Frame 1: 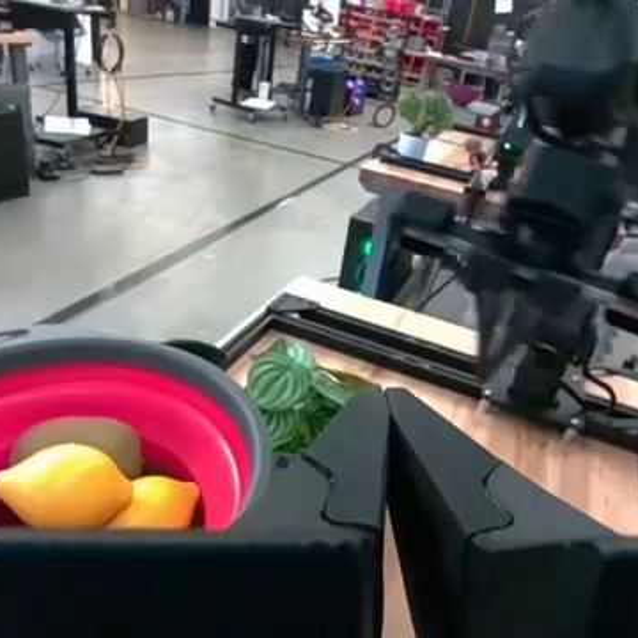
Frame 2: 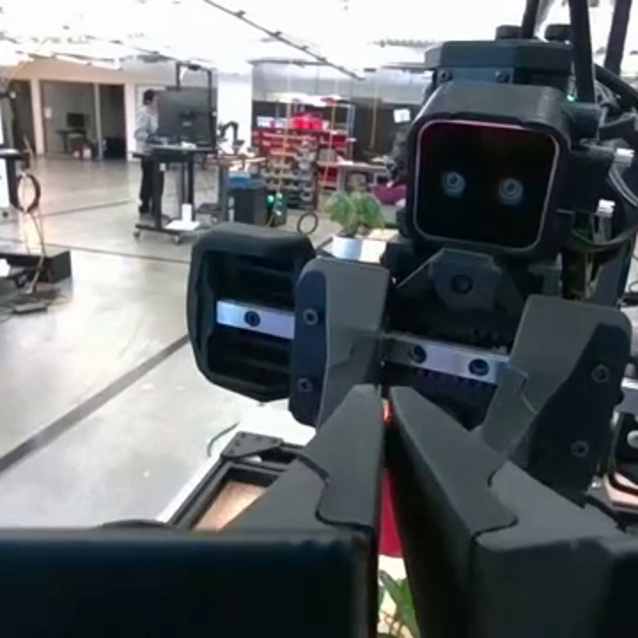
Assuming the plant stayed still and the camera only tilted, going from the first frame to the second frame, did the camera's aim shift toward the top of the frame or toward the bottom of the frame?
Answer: Toward the top of the frame.
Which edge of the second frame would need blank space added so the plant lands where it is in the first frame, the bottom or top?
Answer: Bottom.
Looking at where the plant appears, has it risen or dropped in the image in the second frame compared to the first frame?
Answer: Dropped.
